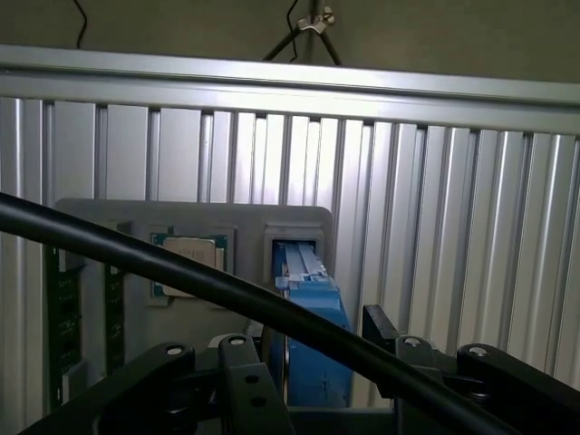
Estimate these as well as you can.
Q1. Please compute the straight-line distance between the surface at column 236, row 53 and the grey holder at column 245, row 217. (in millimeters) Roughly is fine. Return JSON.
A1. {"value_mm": 960}

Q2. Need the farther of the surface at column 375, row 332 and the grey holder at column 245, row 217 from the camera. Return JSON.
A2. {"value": "grey holder at column 245, row 217"}

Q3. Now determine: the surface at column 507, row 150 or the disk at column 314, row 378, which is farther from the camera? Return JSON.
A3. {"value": "surface at column 507, row 150"}

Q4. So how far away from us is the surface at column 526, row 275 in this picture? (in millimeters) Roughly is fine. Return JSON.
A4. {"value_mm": 277}

